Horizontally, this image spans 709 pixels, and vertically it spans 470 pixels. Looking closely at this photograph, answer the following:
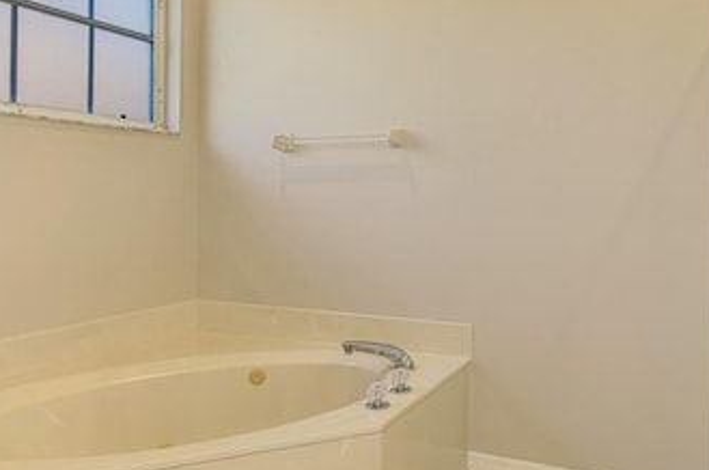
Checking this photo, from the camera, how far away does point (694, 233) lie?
5.31 feet

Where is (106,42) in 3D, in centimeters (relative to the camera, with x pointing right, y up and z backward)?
(-98, 80, -241)

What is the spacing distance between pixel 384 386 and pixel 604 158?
1.05 meters

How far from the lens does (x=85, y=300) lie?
2.30 meters

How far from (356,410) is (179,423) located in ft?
2.63

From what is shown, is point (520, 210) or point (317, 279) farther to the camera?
point (317, 279)

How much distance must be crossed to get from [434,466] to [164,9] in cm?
220

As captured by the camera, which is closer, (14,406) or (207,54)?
(14,406)

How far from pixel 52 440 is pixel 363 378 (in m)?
0.94

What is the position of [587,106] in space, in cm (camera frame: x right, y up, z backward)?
(82, 45, -176)

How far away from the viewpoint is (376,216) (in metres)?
2.22

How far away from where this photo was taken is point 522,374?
196 centimetres

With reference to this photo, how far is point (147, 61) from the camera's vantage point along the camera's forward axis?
8.47 ft

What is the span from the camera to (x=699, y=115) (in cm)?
157

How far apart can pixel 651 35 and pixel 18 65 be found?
2.19m

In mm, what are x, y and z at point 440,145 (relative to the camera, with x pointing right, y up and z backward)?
(342, 347, -2050)

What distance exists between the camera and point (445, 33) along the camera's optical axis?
2.00m

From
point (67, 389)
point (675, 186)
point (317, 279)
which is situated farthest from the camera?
point (317, 279)

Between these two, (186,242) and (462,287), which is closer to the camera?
(462,287)

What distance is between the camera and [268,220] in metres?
2.50

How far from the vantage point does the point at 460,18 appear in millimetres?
1968

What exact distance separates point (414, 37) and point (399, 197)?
627mm

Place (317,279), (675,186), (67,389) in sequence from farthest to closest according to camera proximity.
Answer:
(317,279)
(67,389)
(675,186)
